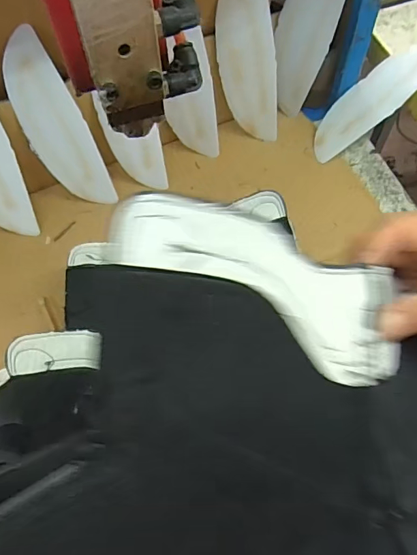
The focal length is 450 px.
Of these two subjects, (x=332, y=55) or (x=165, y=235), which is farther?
(x=332, y=55)

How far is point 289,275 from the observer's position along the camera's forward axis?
0.684ft

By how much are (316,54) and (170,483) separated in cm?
57.0

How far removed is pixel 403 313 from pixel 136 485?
0.515 ft

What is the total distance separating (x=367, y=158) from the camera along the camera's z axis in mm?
625

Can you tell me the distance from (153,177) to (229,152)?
119 mm

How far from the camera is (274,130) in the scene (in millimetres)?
619

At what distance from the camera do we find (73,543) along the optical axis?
0.616 feet

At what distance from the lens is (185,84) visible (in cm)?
25.5

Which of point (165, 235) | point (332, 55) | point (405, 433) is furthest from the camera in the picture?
point (332, 55)

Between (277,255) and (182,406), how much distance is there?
0.261ft

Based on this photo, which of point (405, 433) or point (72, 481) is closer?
point (72, 481)

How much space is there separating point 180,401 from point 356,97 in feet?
1.858

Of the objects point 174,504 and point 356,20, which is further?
point 356,20

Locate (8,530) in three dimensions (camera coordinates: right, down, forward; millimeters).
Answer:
(-79, 99, 181)

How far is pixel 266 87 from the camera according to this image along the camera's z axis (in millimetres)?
578

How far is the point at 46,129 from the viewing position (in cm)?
54.7

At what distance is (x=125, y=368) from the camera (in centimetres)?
18.4

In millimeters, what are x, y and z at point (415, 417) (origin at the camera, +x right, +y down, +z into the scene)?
(110, 75, 243)

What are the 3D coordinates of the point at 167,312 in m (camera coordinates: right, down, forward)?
(-0.017, 0.014, 0.189)

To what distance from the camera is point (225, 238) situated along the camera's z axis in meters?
0.196

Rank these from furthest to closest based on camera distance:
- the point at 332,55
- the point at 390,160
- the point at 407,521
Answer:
the point at 390,160 > the point at 332,55 > the point at 407,521

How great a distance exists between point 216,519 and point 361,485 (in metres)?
0.067
